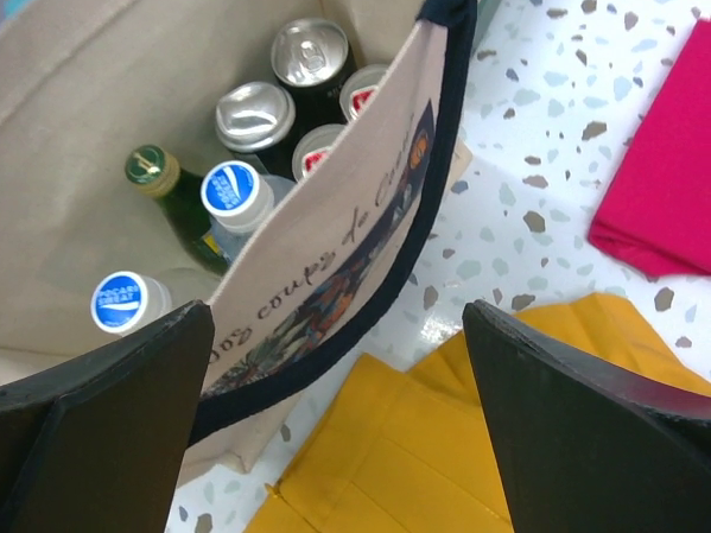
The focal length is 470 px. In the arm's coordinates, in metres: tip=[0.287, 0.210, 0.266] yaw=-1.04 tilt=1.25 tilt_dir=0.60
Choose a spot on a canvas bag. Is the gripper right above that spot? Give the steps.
Canvas bag: at (121, 58)
Where the gripper would land: (397, 381)
Error right in the picture ≈ -0.124 m
Error up in the picture ≈ 0.150 m
Picture right, in the arm's axes = (cos(yaw), sin(yaw)) = (cos(-1.04), sin(-1.04)) = (0.506, -0.862)
Picture up, in the arm's axes = (-sin(yaw), cos(yaw)) = (0.862, 0.506)
Move = error right · picture right + error up · picture up = -0.124 · (0.506, -0.862) + 0.150 · (0.862, 0.506) = (0.067, 0.183) m
New position = tip + move = (0.287, 0.210) + (0.067, 0.183) = (0.354, 0.393) m
Length of the move = √(0.067² + 0.183²) = 0.195 m
Lined up (within 0.02 m)? 0.195 ≥ 0.02, so no
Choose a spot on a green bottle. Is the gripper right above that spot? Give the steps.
Green bottle: at (153, 170)
Where the gripper would land: (397, 381)
Error right in the picture ≈ -0.117 m
Error up in the picture ≈ 0.100 m
Picture right, in the arm's axes = (cos(yaw), sin(yaw)) = (cos(-1.04), sin(-1.04)) = (0.506, -0.862)
Picture up, in the arm's axes = (-sin(yaw), cos(yaw)) = (0.862, 0.506)
Move = error right · picture right + error up · picture up = -0.117 · (0.506, -0.862) + 0.100 · (0.862, 0.506) = (0.027, 0.151) m
New position = tip + move = (0.287, 0.210) + (0.027, 0.151) = (0.314, 0.361) m
Length of the move = √(0.027² + 0.151²) = 0.153 m
Lined up (within 0.02 m)? 0.153 ≥ 0.02, so no
